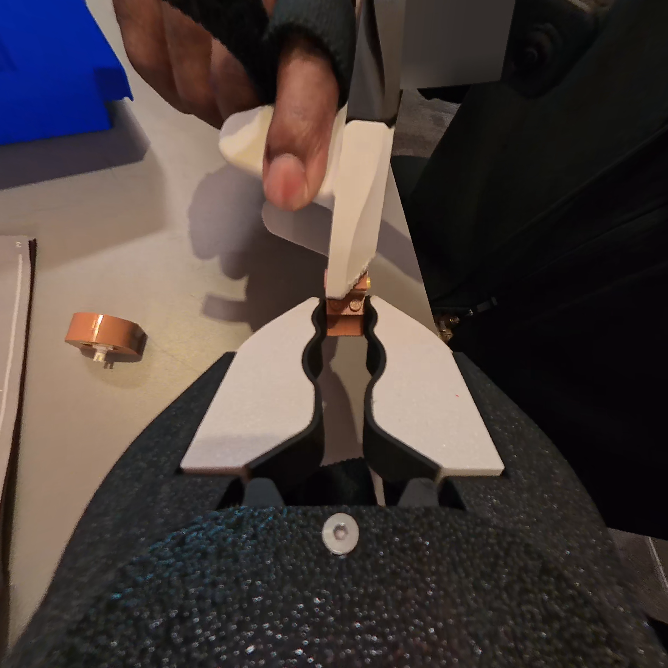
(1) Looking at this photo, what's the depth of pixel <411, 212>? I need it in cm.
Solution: about 36.2 cm
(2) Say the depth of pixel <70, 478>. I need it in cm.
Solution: about 18.0 cm
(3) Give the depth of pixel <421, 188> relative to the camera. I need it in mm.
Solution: about 343 mm
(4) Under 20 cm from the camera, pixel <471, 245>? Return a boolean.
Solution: false
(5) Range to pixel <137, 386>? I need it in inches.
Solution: about 7.9 in
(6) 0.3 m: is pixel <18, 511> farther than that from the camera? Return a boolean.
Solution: false
